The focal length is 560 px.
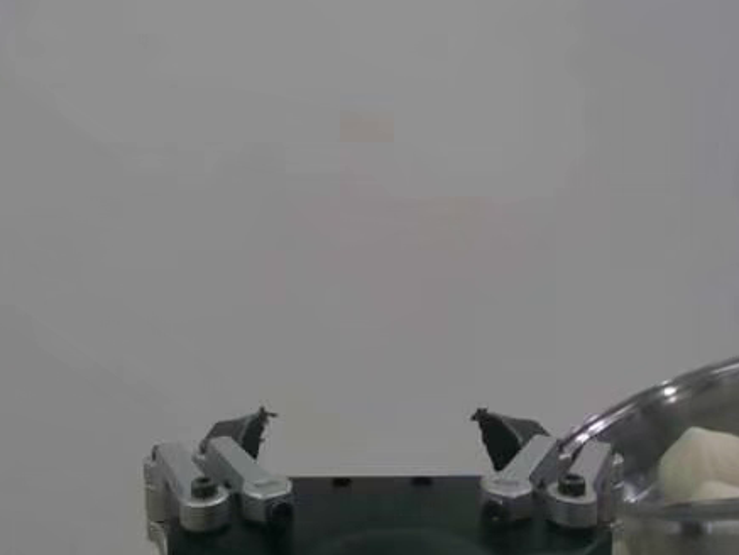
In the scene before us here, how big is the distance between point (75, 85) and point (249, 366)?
0.408 meters

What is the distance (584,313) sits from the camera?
756mm

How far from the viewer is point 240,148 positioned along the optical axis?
70.3 centimetres

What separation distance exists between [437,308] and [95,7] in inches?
22.51

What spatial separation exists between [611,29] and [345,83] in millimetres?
397

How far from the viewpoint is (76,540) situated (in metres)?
0.612

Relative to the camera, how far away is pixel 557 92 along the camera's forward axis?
794mm

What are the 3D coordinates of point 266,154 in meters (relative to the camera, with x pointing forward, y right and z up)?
(0.708, -0.131, 0.155)

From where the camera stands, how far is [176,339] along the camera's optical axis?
0.659 metres

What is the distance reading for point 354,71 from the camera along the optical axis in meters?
0.743

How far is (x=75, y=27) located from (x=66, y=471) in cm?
53.9

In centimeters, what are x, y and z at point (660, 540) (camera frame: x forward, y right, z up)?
(28.0, 14.6, -13.2)

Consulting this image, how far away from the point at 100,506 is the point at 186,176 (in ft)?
1.332

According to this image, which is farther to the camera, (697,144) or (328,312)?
(697,144)

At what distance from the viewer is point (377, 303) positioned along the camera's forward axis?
70.6 centimetres

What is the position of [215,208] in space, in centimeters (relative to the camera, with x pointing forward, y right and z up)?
(68.7, -19.2, 8.4)

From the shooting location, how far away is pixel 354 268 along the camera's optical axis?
0.707 m

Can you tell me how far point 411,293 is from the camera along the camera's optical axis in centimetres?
71.7

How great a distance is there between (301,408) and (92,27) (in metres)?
0.539
